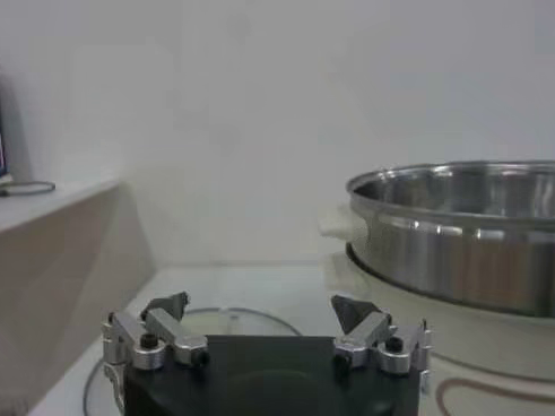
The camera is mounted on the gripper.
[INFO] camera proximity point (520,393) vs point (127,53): point (520,393)
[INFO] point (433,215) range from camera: 11.6 in
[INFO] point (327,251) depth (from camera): 30.2 in
